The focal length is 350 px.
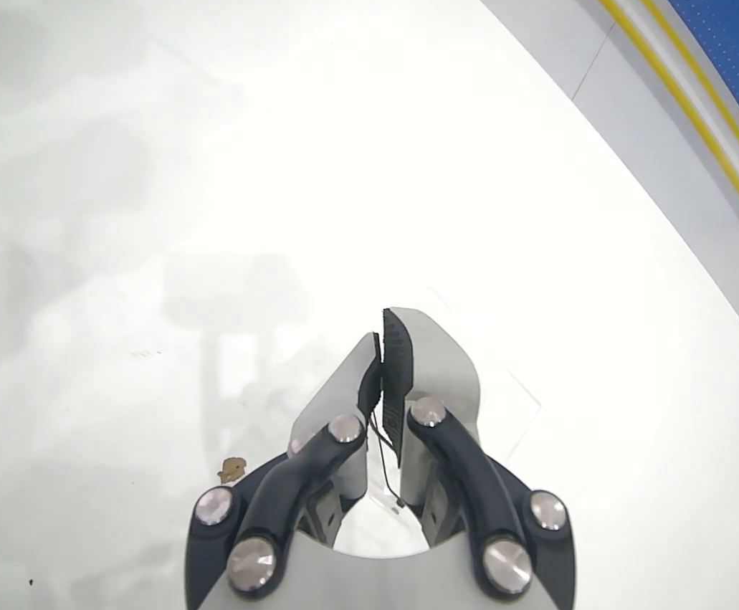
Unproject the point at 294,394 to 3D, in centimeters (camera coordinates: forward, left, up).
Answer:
(19.8, 4.2, -4.9)

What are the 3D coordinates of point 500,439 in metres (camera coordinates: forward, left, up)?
(0.234, -0.090, -0.092)

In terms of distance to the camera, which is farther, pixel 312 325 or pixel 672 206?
pixel 672 206

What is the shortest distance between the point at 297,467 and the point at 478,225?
0.22 meters

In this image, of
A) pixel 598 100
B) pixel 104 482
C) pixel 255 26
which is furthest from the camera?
pixel 598 100

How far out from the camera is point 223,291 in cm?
19.4

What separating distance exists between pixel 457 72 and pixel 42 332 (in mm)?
302

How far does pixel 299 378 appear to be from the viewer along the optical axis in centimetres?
20.0

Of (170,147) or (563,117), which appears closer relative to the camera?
(170,147)

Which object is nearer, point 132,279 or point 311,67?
point 132,279

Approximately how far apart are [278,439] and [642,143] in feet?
5.72

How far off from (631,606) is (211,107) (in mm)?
474

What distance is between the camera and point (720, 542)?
291 mm

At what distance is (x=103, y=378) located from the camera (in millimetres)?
171

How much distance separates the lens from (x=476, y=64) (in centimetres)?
25.6

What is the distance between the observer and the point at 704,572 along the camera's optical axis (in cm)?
28.1

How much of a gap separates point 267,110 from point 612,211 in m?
0.29

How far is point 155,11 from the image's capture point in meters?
0.20

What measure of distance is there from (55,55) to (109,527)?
243 mm

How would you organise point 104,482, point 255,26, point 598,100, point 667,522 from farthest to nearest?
point 598,100
point 667,522
point 255,26
point 104,482

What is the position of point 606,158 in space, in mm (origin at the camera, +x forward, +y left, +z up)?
(289, -213, 133)

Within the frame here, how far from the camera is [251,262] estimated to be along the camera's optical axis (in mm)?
200

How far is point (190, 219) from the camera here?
0.19m
